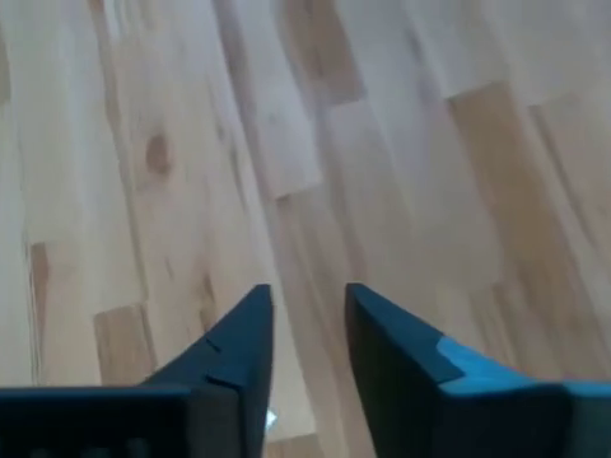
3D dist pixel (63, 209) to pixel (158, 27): 15.9 cm
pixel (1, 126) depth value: 31.5 cm
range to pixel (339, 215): 26.3 cm
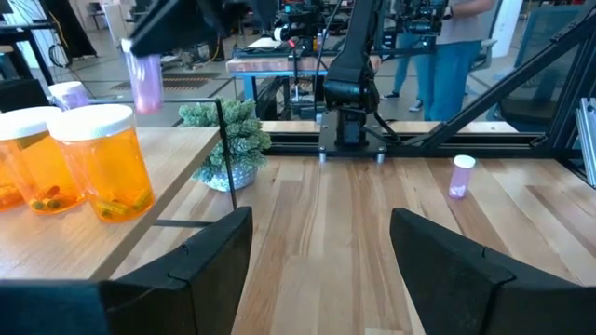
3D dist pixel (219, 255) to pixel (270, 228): 34.8 cm
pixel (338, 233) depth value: 39.7 cm
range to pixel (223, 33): 27.6 cm
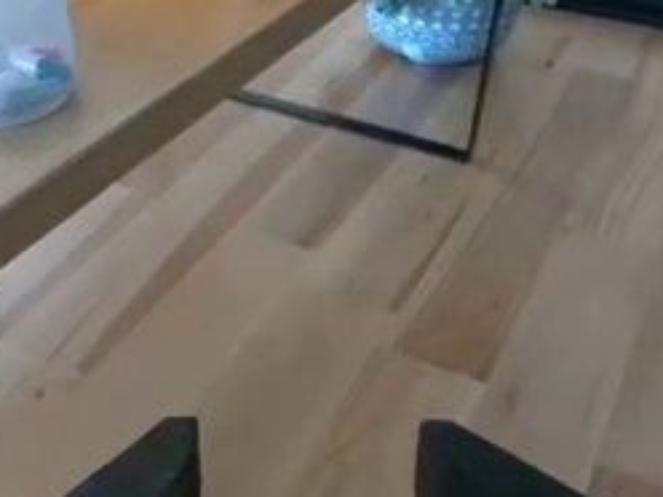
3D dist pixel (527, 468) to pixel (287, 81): 45.9 cm
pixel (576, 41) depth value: 58.9 cm
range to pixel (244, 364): 33.2 cm
